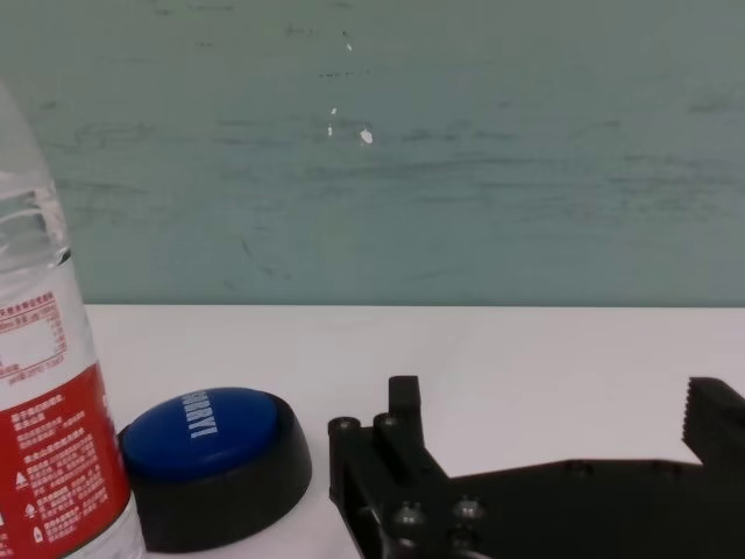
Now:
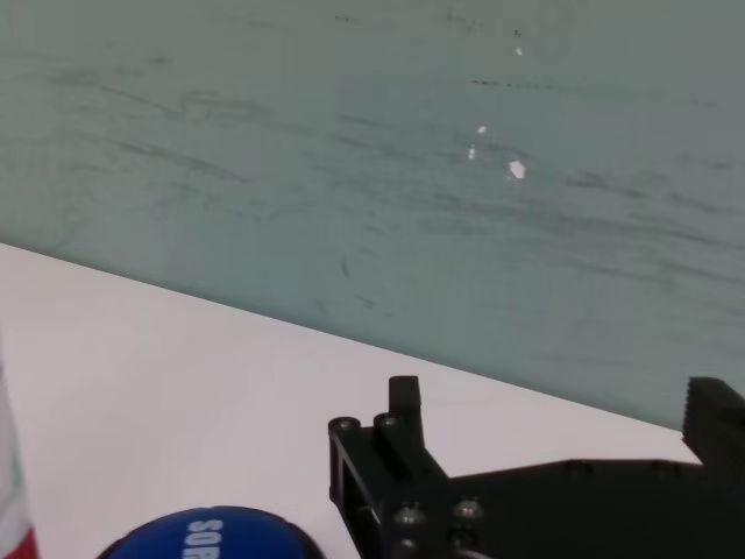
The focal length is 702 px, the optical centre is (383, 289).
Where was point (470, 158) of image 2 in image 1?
[330, 135]
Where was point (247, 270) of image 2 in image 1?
[160, 269]
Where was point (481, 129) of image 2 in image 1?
[333, 111]
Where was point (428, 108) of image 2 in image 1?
[289, 103]
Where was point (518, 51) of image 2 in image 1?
[349, 47]
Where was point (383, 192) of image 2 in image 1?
[266, 176]
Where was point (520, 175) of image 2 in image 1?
[369, 140]
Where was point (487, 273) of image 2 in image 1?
[359, 222]
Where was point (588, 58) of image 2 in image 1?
[398, 45]
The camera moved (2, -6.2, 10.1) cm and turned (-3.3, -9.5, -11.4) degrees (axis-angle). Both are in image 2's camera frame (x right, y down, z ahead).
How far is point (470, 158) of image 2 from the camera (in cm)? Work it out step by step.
Same point in image 1: (330, 135)
Lens distortion: small
Corrected for the turn = (330, 135) rotated by (3.3, 9.5, 11.4) degrees = (482, 95)
Disparity in y = 95 - 158 = -63 px
Pixels from centre = 95 - 289 = -194 px
Depth = (focal length * move down - pixels from centre * move ahead) / disparity = (702 * (-6.2) - (-194) * 10.1) / (-63) = (-4352.4 - (-1959.4)) / (-63) = -2393 / (-63) = 38.0 cm
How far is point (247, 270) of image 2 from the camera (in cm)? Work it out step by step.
Same point in image 1: (160, 269)
Lens distortion: small
Corrected for the turn = (160, 269) rotated by (3.3, 9.5, 11.4) degrees = (293, 199)
Disparity in y = 199 - 270 = -71 px
Pixels from centre = 199 - 289 = -90 px
Depth = (focal length * move down - pixels from centre * move ahead) / disparity = (702 * (-6.2) - (-90) * 10.1) / (-71) = (-4352.4 - (-909)) / (-71) = -3443.4 / (-71) = 48.5 cm
